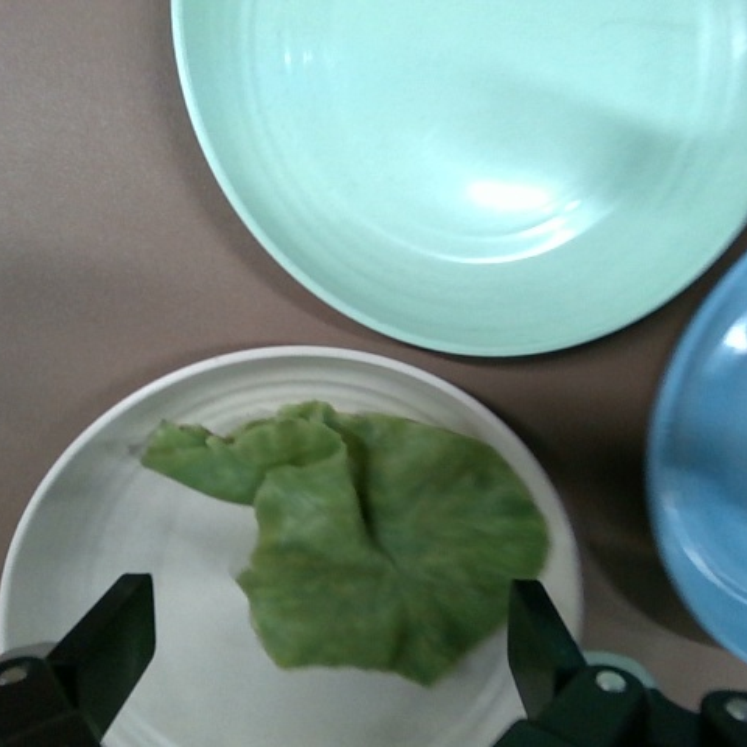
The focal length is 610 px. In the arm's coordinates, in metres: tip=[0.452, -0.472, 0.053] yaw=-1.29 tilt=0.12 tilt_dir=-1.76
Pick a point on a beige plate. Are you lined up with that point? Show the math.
Beige plate: at (103, 498)
Where the gripper would land: (326, 541)
Gap right in the picture ≈ -0.075 m
Gap up in the picture ≈ 0.017 m
Picture right, in the arm's axes = (cos(yaw), sin(yaw)) = (cos(-1.29), sin(-1.29)) = (0.277, -0.961)
Picture up, in the arm's axes = (-sin(yaw), cos(yaw)) = (0.961, 0.277)
Move = gap right × picture right + gap up × picture up = -0.075 × (0.277, -0.961) + 0.017 × (0.961, 0.277) = (-0.004, 0.077) m
Target = tip + move = (0.452, -0.472) + (-0.004, 0.077) = (0.448, -0.395) m
Distance to move = √((-0.004)² + 0.077²) = 0.077 m
Lined up (within 0.02 m)? 0.077 ≥ 0.02, so no
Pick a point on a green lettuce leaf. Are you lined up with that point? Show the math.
Green lettuce leaf: at (366, 537)
Where the gripper would land: (326, 541)
Gap right in the picture ≈ 0.015 m
Gap up in the picture ≈ 0.000 m
Picture right, in the arm's axes = (cos(yaw), sin(yaw)) = (cos(-1.29), sin(-1.29)) = (0.277, -0.961)
Picture up, in the arm's axes = (-sin(yaw), cos(yaw)) = (0.961, 0.277)
Move = gap right × picture right + gap up × picture up = 0.015 × (0.277, -0.961) + 0.000 × (0.961, 0.277) = (0.004, -0.014) m
Target = tip + move = (0.452, -0.472) + (0.004, -0.014) = (0.456, -0.486) m
Distance to move = √(0.004² + (-0.014)²) = 0.015 m
Lined up (within 0.02 m)? 0.015 < 0.02, so yes
